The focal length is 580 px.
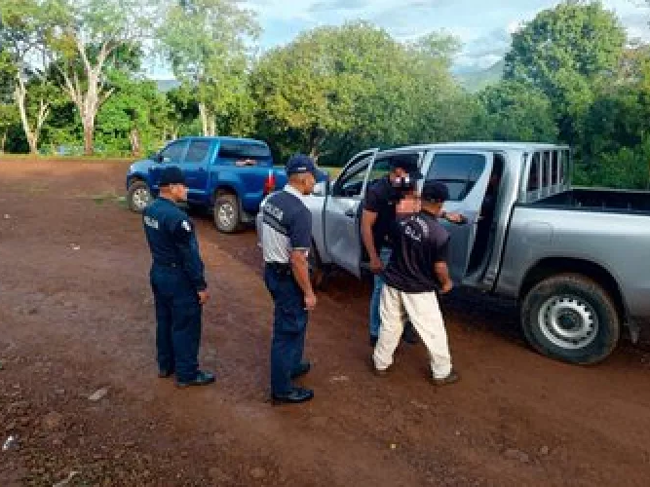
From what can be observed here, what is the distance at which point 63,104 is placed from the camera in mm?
32724

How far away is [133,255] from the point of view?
885 cm

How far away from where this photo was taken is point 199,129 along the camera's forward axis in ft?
124

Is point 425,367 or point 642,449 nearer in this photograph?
point 642,449

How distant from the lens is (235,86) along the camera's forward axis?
33.2 meters

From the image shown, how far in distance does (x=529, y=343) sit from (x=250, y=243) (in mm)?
5845

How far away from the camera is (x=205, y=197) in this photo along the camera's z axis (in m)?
10.7

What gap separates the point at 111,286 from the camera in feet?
23.3

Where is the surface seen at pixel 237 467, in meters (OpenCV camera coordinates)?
(-0.53, 1.35, 3.46)

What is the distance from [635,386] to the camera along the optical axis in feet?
15.0

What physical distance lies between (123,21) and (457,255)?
29482 millimetres

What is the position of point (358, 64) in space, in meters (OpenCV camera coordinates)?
(1.85, -9.98, 32.17)

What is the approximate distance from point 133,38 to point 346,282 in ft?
93.5

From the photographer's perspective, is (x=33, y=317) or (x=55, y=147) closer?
(x=33, y=317)

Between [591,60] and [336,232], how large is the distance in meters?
49.3

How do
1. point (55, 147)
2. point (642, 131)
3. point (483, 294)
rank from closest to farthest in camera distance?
point (483, 294) < point (642, 131) < point (55, 147)

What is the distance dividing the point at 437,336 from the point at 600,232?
157 centimetres

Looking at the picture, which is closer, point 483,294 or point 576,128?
point 483,294

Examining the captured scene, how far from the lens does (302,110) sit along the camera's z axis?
30853 mm

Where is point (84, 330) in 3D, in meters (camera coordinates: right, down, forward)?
(-2.36, 0.86, 5.64)

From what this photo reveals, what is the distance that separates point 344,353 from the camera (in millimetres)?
5212

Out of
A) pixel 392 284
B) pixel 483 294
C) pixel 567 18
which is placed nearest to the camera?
pixel 392 284

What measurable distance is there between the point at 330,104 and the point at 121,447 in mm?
29049
